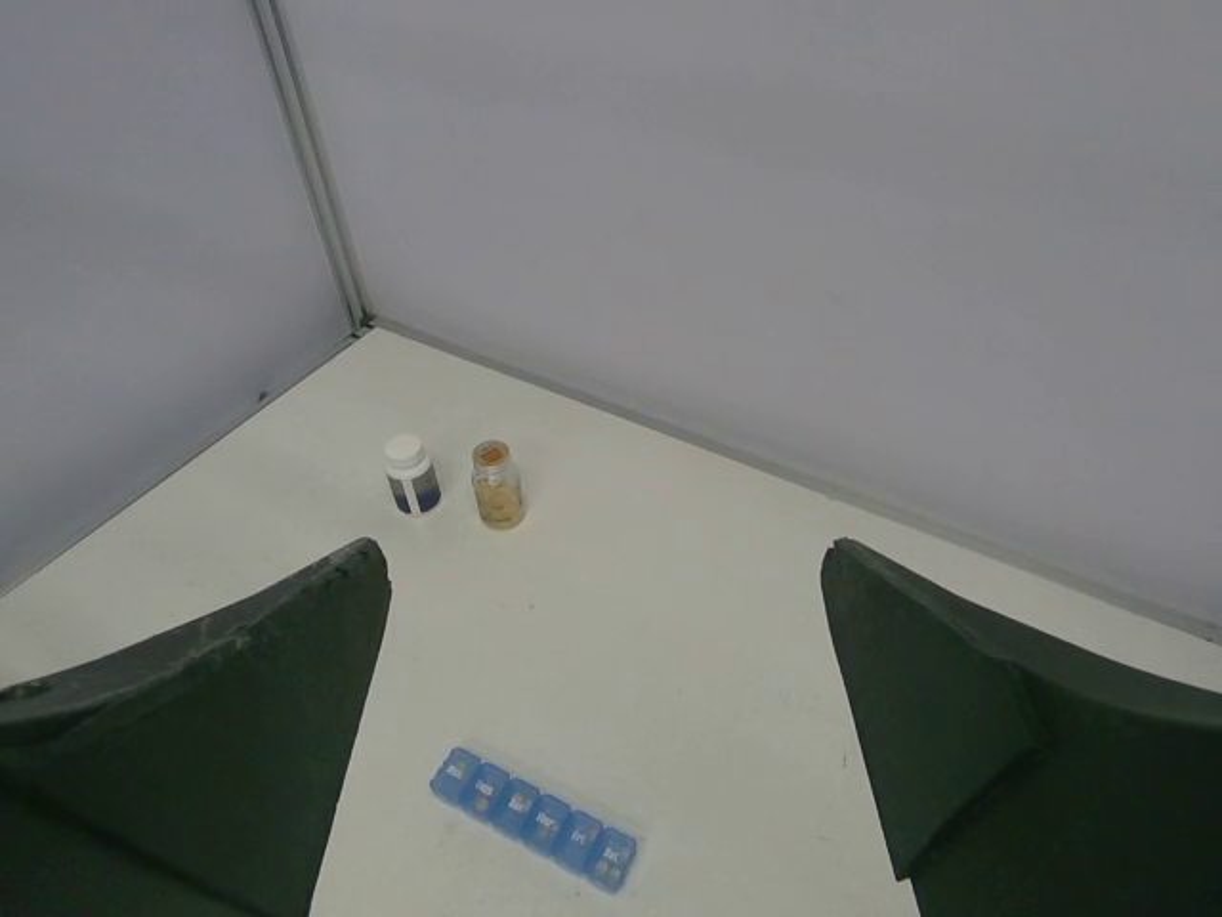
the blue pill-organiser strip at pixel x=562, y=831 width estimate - 4 centimeters
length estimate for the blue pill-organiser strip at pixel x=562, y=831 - 17 centimeters
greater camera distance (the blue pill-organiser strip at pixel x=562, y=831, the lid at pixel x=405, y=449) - the lid
